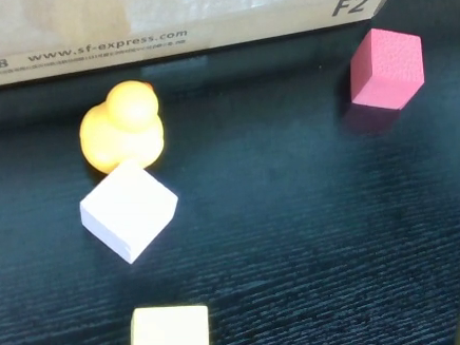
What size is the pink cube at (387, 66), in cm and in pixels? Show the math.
Real size ≈ 5.1 cm
Opposite edges: (383, 106), (392, 32)
Size in pixels = sqrt((392 - 383)^2 + (106 - 32)^2) = 75 px
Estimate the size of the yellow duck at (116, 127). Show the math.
Real size ≈ 4.6 cm
Opposite edges: (81, 133), (160, 120)
Size in pixels = sqrt((160 - 81)^2 + (133 - 120)^2) = 80 px
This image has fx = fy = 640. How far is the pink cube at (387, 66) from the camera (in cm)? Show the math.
Distance from the camera = focal length * real size / size in pixels = 640 * 5.1 / 75 = 43.5 cm
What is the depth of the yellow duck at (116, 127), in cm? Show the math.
Distance from the camera = focal length * real size / size in pixels = 640 * 4.6 / 80 = 36.8 cm
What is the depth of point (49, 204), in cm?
36.5
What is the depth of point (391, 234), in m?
0.403
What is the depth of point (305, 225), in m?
0.393
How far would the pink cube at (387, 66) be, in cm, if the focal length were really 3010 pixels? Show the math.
Distance from the camera = focal length * real size / size in pixels = 3010 * 5.1 / 75 = 204.7 cm
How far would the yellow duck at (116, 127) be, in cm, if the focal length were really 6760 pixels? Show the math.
Distance from the camera = focal length * real size / size in pixels = 6760 * 4.6 / 80 = 388.7 cm
